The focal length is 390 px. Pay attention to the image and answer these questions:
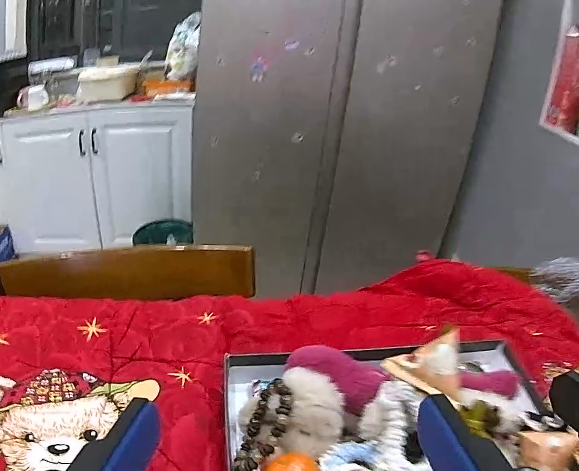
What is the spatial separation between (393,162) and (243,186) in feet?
1.588

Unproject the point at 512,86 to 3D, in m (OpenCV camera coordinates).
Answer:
(0.708, -0.510, 1.027)

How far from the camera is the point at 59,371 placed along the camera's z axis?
321 millimetres

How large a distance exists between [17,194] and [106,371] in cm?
159.0

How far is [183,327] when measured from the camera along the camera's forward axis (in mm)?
397

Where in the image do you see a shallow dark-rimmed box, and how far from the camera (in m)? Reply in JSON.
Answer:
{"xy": [231, 440], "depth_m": 0.269}

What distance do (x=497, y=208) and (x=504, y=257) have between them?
162mm

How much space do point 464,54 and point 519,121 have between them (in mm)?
270

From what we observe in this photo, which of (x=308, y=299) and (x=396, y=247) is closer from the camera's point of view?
(x=308, y=299)

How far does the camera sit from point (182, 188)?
1608 mm

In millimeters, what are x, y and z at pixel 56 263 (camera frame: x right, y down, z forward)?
(-341, 30, 489)

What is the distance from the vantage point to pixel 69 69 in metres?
1.543

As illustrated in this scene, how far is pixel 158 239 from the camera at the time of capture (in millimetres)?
1560

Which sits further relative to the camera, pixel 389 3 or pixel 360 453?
pixel 389 3

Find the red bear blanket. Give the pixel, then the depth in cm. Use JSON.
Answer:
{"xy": [175, 334], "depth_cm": 38.7}

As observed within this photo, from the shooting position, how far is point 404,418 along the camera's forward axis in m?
0.228

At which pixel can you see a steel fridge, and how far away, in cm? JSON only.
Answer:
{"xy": [350, 96], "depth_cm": 108.8}

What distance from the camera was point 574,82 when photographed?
786 mm

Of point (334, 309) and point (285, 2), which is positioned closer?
point (334, 309)

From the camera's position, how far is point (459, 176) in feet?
4.109
